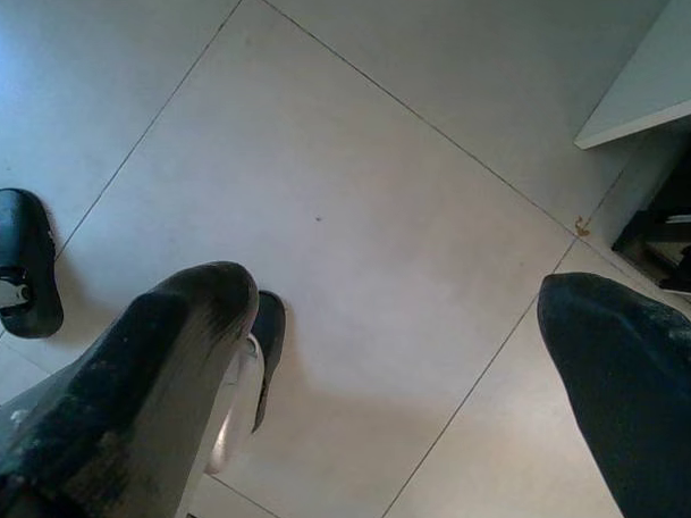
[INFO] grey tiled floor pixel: x=357, y=159
